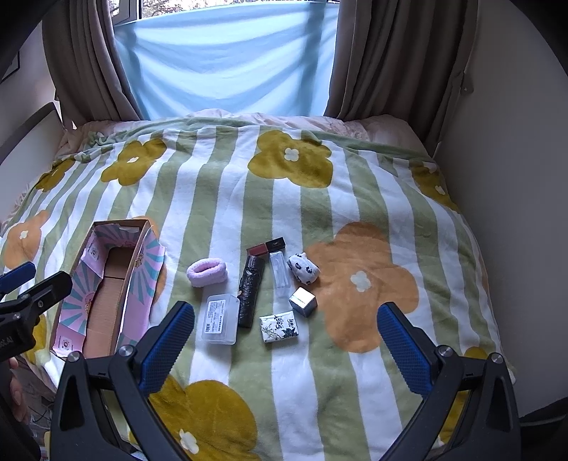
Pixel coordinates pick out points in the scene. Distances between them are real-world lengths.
line length the spot at (300,148) to the spot at (355,214) = 28.2 centimeters
line length the spot at (196,323) to the spot at (395,391) = 38.7 centimeters
line length the spot at (355,124) to the spot at (361,339) = 79.9 centimeters
the spot at (355,214) camera depth = 48.6 centimeters
the spot at (300,148)-the spot at (361,339) closer to camera = the spot at (361,339)
the spot at (355,124) vs the spot at (395,391) farther = the spot at (355,124)
distant one of the spot at (416,170), the spot at (196,323) = the spot at (416,170)
